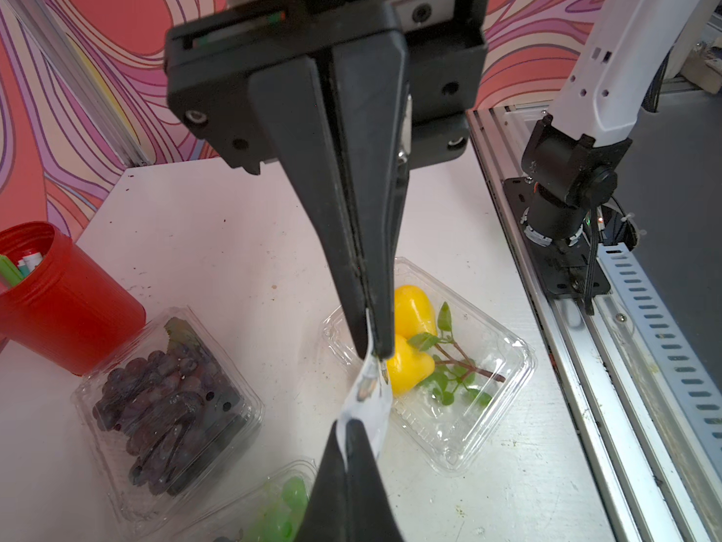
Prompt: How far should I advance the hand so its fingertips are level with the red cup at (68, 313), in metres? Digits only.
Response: 0.227

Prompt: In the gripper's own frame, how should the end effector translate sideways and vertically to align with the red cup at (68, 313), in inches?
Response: left 11.8, then down 5.0

